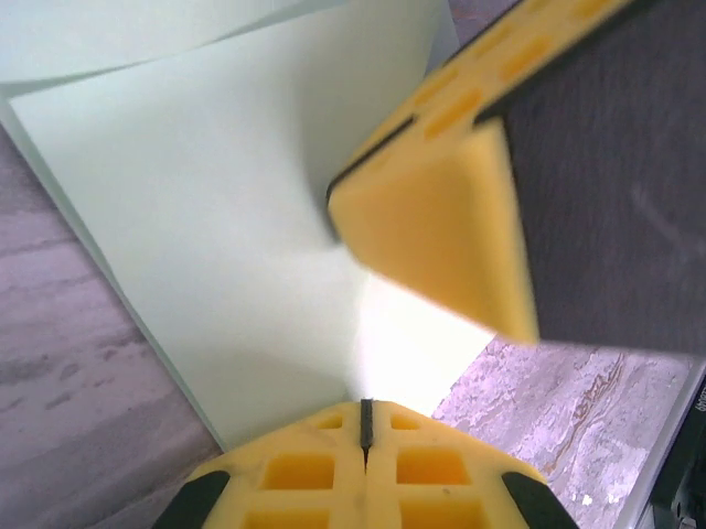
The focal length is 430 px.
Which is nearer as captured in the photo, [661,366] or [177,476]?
[177,476]

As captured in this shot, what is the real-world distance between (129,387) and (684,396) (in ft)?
1.081

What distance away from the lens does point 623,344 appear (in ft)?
0.200

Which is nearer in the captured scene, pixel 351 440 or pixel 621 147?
pixel 621 147

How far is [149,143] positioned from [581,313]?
0.067 metres

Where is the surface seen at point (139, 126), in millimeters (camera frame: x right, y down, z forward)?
(-32, -21, 63)

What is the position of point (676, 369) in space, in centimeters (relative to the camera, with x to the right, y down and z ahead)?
(19.1, 6.3, 25.7)

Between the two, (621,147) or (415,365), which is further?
(415,365)

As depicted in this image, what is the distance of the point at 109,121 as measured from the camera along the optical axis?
0.200 feet

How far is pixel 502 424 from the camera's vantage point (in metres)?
0.135

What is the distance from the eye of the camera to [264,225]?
7.8 cm

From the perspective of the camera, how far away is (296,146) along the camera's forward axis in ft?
0.264

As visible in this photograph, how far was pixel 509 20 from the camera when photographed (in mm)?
76

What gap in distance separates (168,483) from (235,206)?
4.7 centimetres

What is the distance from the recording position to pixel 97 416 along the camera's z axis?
63mm

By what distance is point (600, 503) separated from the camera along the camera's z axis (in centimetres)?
19.7

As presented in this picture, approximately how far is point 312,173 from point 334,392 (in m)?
0.045

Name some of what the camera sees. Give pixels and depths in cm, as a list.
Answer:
- paper (221, 220): 7.2 cm
